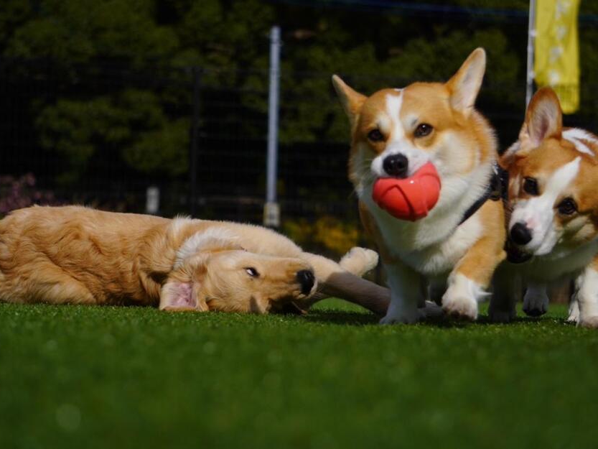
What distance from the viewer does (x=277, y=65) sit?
12.8m

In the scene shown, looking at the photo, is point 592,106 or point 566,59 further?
point 592,106

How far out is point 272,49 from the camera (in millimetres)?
13109

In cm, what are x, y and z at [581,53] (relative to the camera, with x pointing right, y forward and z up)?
(528, 1734, 320)

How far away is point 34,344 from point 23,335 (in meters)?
0.28

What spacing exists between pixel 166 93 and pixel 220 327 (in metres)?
11.0

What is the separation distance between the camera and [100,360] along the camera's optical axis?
264cm

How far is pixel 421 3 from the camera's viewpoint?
18.3m

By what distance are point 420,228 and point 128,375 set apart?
1.83 meters

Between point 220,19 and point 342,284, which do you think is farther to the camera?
point 220,19

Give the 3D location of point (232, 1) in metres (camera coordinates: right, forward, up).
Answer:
(-1.27, 17.97, 4.30)

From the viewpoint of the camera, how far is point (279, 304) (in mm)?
4998

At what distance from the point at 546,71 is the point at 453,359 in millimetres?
7058

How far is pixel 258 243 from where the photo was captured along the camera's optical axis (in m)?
5.56

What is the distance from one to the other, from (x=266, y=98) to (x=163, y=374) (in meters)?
11.1

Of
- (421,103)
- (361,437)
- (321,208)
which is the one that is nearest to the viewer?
(361,437)

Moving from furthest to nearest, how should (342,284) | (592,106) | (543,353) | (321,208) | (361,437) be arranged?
(592,106) > (321,208) > (342,284) > (543,353) > (361,437)

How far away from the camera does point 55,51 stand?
1635 centimetres

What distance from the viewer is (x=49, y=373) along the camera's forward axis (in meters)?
2.44

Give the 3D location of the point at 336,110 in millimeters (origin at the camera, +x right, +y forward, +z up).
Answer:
(568, 14173, 1738)

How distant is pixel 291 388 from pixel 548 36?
762 cm

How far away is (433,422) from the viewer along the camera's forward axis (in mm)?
1940

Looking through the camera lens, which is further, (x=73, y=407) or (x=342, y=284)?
(x=342, y=284)
